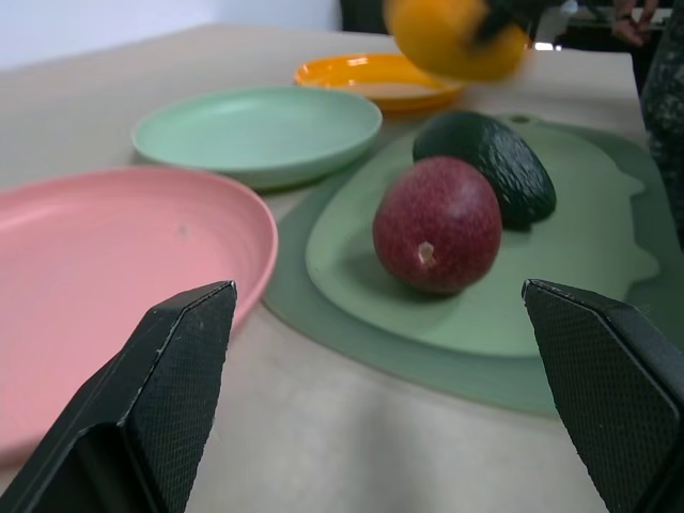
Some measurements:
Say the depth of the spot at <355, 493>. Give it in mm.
129 mm.

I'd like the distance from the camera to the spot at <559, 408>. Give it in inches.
Roughly 3.4 in.

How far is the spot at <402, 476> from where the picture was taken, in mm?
That's 132 mm.

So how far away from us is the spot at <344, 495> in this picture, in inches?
The camera is 5.0 in from the spot at <344, 495>.

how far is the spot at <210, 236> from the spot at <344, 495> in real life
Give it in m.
Straight line: 0.152 m.

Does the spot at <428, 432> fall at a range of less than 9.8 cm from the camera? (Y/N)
N

